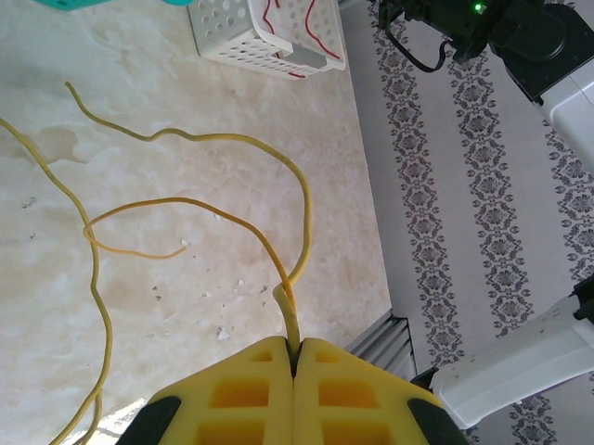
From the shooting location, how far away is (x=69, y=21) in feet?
0.894

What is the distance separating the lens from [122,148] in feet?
0.964

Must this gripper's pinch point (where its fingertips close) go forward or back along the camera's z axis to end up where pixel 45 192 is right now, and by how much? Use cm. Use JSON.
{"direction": "forward", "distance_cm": 14.9}

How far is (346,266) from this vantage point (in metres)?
0.593

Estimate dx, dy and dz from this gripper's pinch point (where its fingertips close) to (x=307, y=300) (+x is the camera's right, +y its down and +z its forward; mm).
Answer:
(22, 66, 391)

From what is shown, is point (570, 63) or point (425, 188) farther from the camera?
point (425, 188)

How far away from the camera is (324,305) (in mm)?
518

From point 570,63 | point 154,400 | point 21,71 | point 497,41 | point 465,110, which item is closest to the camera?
point 154,400

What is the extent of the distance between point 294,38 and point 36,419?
52.6cm

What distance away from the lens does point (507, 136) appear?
66.5 cm

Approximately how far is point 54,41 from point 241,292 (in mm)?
267

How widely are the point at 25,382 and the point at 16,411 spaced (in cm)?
1.5

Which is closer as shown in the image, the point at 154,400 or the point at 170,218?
the point at 154,400

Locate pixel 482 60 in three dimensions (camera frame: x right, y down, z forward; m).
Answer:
(0.358, -0.309, 0.676)

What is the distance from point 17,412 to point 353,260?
48.6 cm

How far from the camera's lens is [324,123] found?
0.604 m

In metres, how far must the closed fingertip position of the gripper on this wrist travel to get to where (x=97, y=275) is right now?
0.220

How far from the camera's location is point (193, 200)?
342mm

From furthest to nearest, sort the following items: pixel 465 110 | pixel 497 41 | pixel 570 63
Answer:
1. pixel 465 110
2. pixel 497 41
3. pixel 570 63

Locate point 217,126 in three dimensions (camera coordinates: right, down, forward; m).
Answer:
(-0.079, -0.106, 0.392)

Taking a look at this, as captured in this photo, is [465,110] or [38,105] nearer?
[38,105]

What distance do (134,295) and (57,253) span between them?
65mm

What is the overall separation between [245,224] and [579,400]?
68.7 cm

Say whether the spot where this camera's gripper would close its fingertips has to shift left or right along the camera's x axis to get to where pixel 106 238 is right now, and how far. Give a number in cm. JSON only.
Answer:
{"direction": "left", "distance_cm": 13.9}

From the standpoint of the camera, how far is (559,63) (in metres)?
0.301

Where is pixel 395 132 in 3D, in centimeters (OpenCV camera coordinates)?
(22.3, -19.9, 77.5)

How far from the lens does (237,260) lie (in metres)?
0.386
